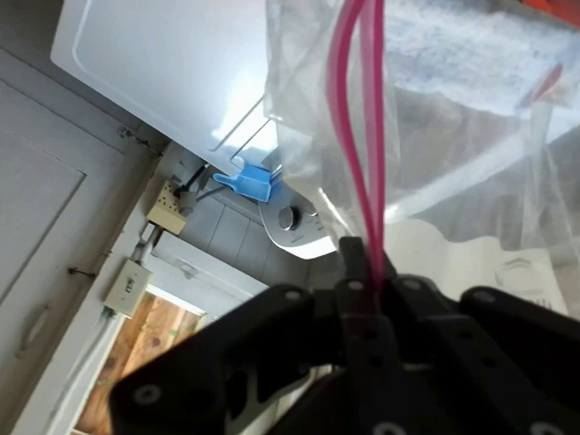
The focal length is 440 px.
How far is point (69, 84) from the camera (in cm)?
108.9
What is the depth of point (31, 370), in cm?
88.2
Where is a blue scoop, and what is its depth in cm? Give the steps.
Position in the image: (250, 182)
Edge pixels: (238, 194), (248, 164)
Span in the image = sqrt((248 - 238)^2 + (194 - 164)^2) = 32 px
Real span: about 6.8 cm
Distance = focal length * real span / span in the image = 440 * 6.8 / 32 = 93.5 cm
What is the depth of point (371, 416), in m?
0.071
